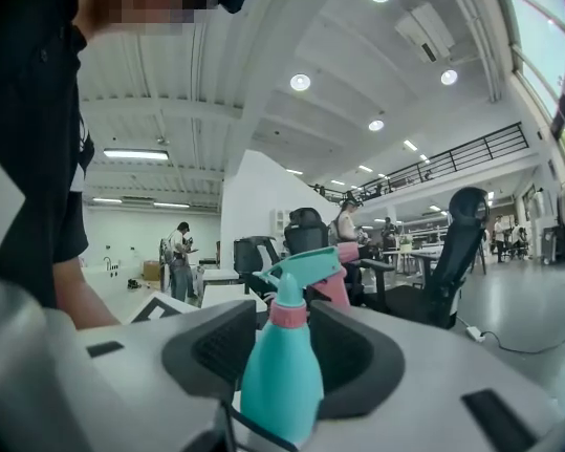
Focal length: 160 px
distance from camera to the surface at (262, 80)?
1.180 metres.
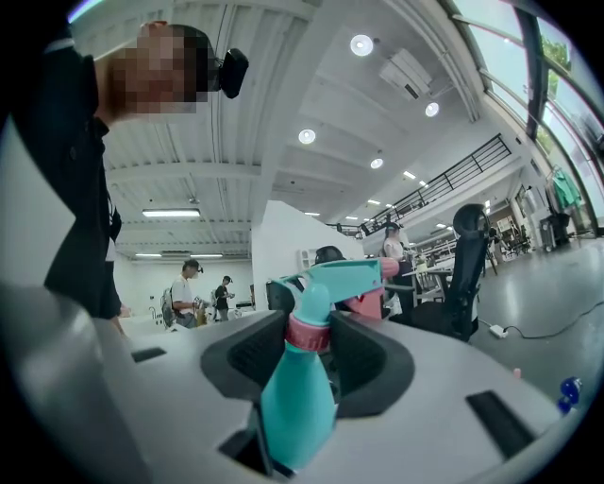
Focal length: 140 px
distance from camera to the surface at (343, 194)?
7.353 metres.
